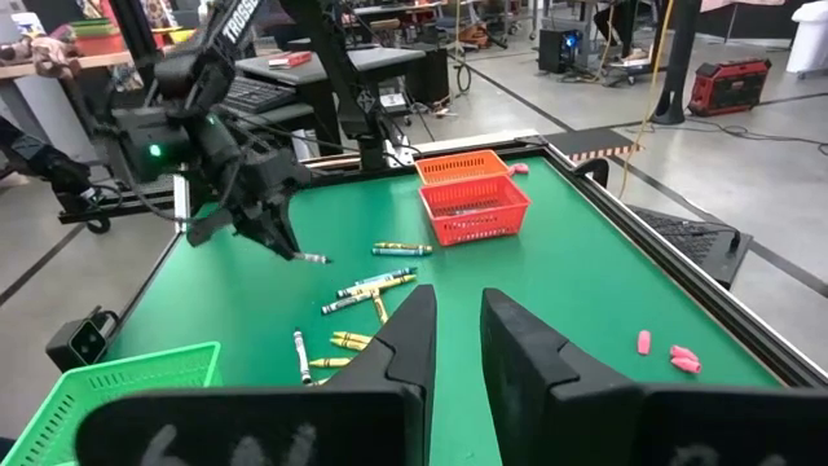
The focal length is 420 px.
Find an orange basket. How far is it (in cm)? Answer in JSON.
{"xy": [484, 212], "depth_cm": 62.2}
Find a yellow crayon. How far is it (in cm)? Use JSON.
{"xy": [331, 361], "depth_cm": 46.0}
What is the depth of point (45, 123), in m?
3.13
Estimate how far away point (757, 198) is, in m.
2.28
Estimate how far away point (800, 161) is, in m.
2.61
